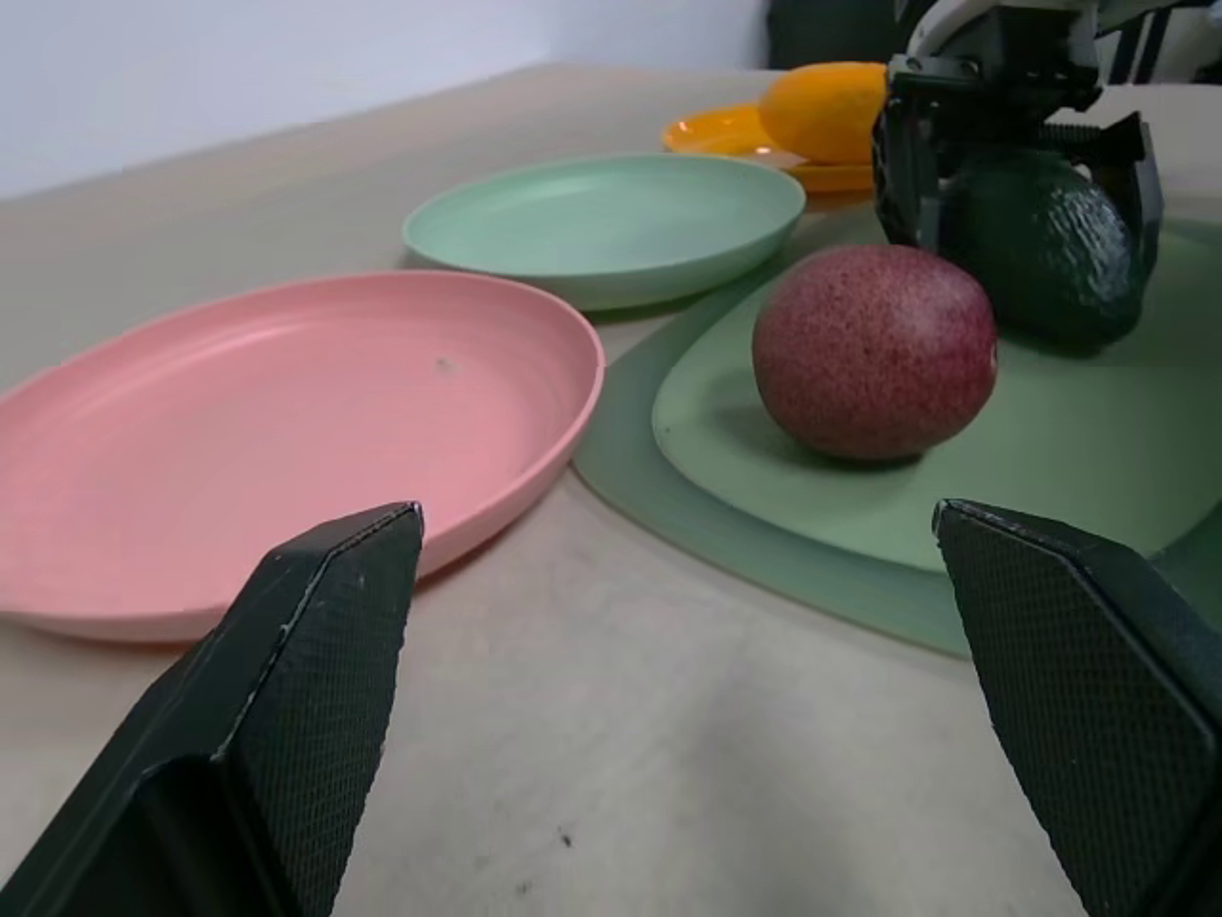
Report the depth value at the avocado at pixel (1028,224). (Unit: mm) 243 mm.
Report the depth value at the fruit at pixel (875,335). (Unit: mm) 179 mm.
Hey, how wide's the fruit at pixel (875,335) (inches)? 2.3 in.
